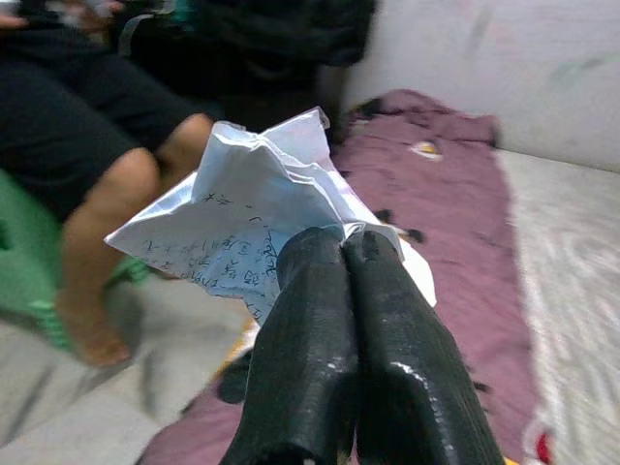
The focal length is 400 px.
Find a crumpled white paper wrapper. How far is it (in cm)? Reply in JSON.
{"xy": [247, 218], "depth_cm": 10.7}
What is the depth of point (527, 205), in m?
0.978
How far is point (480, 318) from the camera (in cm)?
59.3
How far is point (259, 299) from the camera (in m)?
0.122
